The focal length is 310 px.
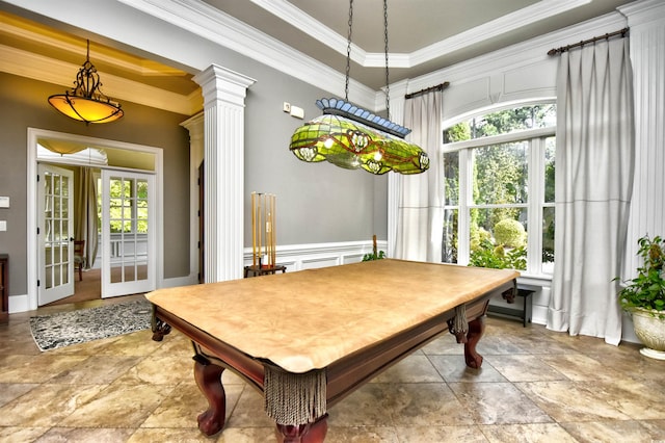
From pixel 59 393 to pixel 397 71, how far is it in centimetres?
471

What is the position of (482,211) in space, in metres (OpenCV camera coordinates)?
(1.97, -0.13, 4.04)

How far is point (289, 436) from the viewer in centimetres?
95

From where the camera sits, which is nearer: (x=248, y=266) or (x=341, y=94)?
(x=248, y=266)

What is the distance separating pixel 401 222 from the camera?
4441 mm

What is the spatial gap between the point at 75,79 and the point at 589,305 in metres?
6.71

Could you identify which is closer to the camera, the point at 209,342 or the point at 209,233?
the point at 209,342

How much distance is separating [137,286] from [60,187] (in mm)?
1819

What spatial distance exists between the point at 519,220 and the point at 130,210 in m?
5.69

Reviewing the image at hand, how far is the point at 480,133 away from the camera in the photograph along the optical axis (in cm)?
401

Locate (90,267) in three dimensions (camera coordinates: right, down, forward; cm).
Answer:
(-577, 110, 734)

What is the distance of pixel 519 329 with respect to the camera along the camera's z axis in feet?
10.9

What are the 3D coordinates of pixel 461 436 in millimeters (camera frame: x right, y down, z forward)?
(684, 1134, 1626)

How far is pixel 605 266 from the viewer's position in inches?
117

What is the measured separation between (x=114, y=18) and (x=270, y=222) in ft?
7.16

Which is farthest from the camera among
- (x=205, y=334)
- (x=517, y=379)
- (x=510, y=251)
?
(x=510, y=251)

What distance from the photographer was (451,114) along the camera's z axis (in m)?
4.11

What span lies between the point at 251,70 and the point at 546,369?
155 inches

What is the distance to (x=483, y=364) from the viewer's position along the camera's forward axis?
2.48 meters

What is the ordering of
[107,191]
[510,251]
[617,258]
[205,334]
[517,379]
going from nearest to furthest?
1. [205,334]
2. [517,379]
3. [617,258]
4. [510,251]
5. [107,191]

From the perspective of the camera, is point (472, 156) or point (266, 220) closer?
point (266, 220)

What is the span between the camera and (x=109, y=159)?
486cm

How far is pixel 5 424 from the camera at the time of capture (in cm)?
169
